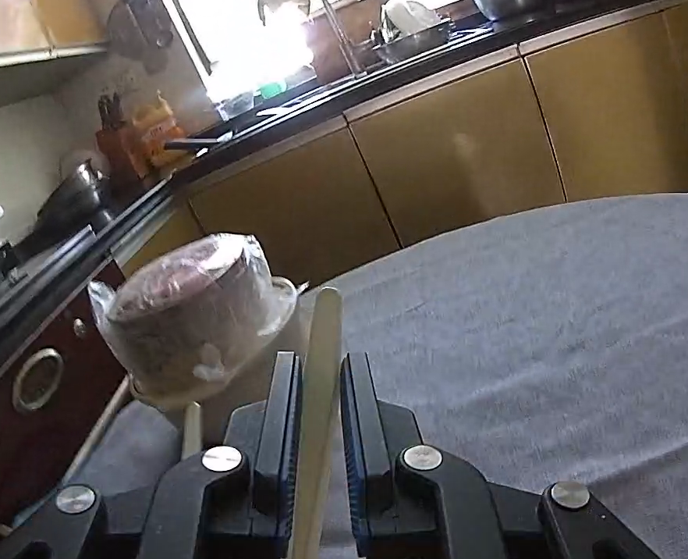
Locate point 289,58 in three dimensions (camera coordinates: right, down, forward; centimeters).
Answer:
(-18.6, -76.7, 153.5)

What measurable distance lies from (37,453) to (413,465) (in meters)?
0.585

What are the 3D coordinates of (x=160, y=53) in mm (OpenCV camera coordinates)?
(-635, -779, 1444)

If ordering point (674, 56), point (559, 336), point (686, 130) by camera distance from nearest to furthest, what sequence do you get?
point (559, 336) → point (674, 56) → point (686, 130)

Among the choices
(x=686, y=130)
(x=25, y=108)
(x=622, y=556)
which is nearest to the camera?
(x=622, y=556)

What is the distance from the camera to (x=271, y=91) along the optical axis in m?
1.545

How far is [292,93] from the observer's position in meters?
1.515

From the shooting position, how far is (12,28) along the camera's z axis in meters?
0.917

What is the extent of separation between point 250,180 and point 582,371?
2.960 ft

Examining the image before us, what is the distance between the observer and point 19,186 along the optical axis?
1226 mm

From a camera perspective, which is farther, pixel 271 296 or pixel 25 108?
pixel 25 108

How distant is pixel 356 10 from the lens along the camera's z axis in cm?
141.2

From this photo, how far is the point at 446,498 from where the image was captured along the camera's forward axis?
7.2 cm

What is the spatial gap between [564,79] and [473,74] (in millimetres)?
220

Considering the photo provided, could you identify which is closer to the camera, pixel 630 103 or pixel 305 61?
pixel 630 103

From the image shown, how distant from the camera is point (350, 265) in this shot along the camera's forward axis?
115.6cm

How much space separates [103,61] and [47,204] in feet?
2.025

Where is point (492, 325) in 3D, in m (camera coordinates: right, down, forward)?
(0.133, 0.042, 0.415)

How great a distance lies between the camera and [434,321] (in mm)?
459

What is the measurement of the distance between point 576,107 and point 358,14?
0.816 m

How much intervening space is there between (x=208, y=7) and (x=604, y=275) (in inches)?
62.53

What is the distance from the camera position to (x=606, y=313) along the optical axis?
355 mm
